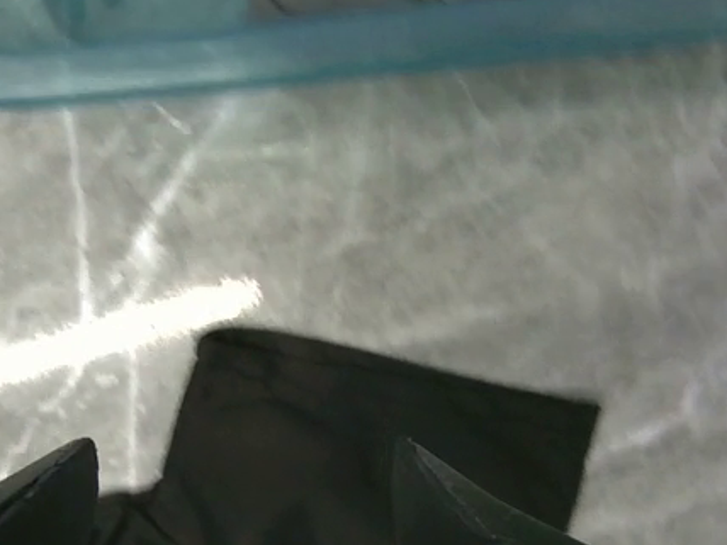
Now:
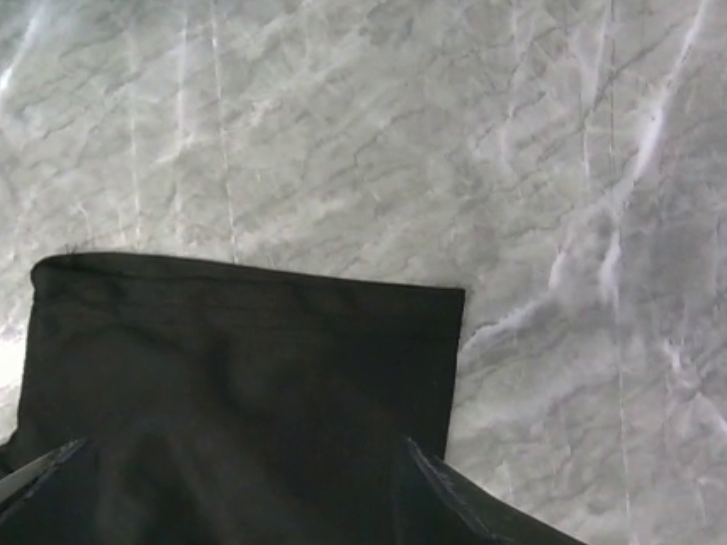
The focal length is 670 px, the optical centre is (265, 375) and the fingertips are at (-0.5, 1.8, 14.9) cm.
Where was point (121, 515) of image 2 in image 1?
out of view
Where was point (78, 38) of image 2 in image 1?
[263, 132]
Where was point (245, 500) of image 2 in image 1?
out of view
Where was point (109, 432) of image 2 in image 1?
[250, 496]
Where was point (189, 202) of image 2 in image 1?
[348, 294]
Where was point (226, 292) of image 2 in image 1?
[375, 380]
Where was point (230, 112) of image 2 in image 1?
[398, 217]
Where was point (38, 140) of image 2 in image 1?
[212, 219]
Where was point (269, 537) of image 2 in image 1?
out of view
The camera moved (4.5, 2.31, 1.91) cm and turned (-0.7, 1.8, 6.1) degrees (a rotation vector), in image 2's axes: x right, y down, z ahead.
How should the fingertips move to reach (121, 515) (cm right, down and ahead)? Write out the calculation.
Match in image 1: out of view, so can't triangulate
Estimated depth: about 23.1 cm
Right of the camera = (x - centre x) * depth / focal length = (121 - 265) * 23.1 / 670 = -5.0 cm
Down from the camera = (y - centre y) * depth / focal length = (515 - 375) * 23.1 / 670 = 4.8 cm
From the fingertips = (right, down, depth) - fingertips = (-5.0, 4.8, 23.1) - (-0.5, 1.8, 14.9) = (-4.5, 3.0, 8.2) cm
Between the fingers? no
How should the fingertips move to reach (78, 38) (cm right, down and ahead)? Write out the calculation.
Match in image 1: (263, 132)
Lens distortion: small
Without the rotation = (263, 132) rotated by (0.7, -1.8, -6.1) degrees = (216, 125)
Disparity in x = 216 - 78 = 138 px
Pixels from centre = 216 - 265 = -49 px
Depth = (focal length * move right - pixels from centre * move ahead) / disparity = (670 * 4.5 - (-49) * 1.91) / 138 = (3015 - (-93.59)) / 138 = 3108.59 / 138 = 22.5 cm
Right of the camera: about -6.3 cm
Down from the camera: about -11.5 cm
From the fingertips = (right, down, depth) - fingertips = (-6.3, -11.5, 22.5) - (-0.5, 1.8, 14.9) = (-5.8, -13.3, 7.6) cm
Between the fingers? no
